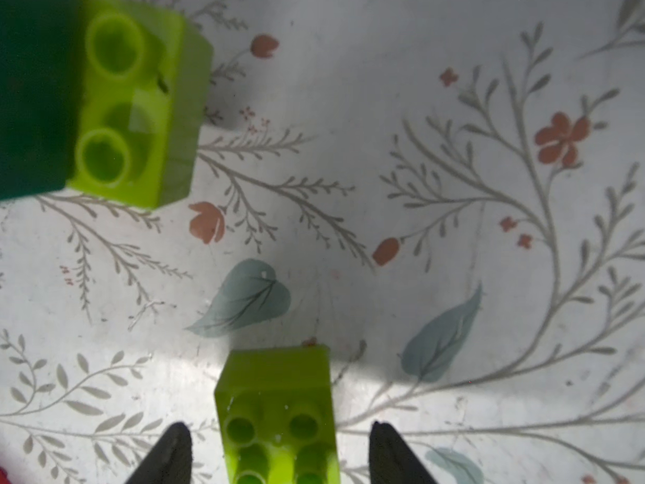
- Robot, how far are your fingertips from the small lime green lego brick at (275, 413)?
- Approximately 11 millimeters.
